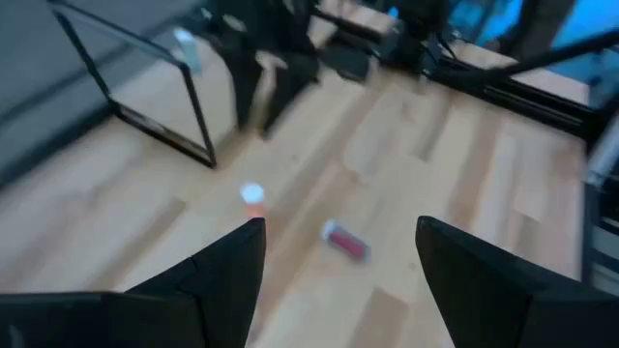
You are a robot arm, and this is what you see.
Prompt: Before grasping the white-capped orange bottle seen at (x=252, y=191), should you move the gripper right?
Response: No

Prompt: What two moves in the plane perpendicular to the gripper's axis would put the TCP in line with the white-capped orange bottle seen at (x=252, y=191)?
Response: Left 0.083 m, then down 0.091 m

